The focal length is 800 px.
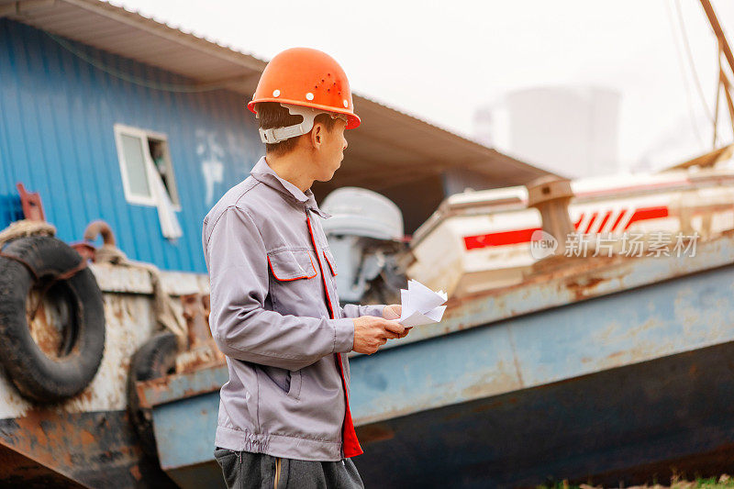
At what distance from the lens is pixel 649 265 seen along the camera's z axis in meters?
4.08

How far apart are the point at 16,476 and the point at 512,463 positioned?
2.90 meters

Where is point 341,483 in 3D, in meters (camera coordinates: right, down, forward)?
(-0.06, 0.60, 2.01)

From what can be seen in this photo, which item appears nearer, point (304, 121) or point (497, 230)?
point (304, 121)

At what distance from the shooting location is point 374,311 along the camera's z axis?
2.29 meters

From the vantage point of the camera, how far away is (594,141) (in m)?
42.7

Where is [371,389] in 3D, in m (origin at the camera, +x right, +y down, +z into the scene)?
(0.02, 0.80, 4.43)

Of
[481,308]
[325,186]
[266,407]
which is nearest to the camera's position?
[266,407]

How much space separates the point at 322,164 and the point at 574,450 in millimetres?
3100

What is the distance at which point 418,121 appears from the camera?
10.2 m

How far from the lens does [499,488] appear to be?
472cm

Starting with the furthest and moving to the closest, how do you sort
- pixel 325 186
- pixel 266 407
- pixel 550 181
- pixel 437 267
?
pixel 325 186 → pixel 437 267 → pixel 550 181 → pixel 266 407

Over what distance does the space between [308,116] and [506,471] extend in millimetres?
3236

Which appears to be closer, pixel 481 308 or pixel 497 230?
pixel 481 308

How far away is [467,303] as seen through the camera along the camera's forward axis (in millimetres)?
4242

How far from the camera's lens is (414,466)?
4707mm

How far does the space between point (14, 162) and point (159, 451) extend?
2971 mm

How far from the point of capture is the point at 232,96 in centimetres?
940

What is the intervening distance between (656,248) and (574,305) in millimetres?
737

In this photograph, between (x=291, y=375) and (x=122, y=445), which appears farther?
(x=122, y=445)

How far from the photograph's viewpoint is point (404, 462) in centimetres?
468

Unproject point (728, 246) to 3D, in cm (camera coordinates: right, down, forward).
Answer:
(183, 1, 403)

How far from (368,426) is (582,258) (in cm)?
160
